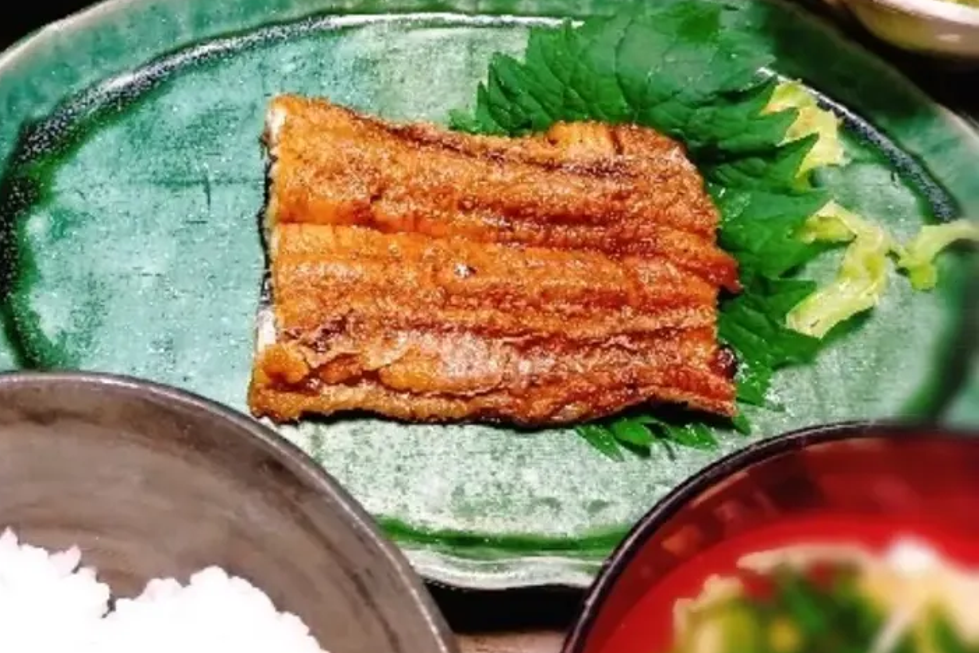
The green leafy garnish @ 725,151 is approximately 76 mm in width.
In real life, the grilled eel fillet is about 100 mm long.
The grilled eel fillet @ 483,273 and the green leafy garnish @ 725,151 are 68 mm apart.
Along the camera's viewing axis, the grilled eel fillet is 472 mm out.
